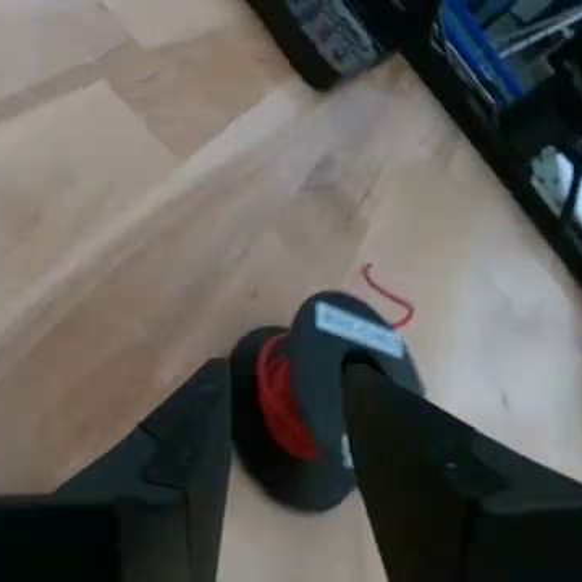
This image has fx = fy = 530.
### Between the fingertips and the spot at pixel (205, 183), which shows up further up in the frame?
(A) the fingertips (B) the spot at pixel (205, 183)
(B)

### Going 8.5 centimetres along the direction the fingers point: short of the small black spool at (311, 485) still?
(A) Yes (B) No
(B)

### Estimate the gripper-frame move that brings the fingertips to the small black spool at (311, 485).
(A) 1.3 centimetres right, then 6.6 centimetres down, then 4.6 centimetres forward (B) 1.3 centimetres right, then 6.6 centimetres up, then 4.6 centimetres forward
(A)

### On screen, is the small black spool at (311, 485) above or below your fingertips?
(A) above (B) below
(B)

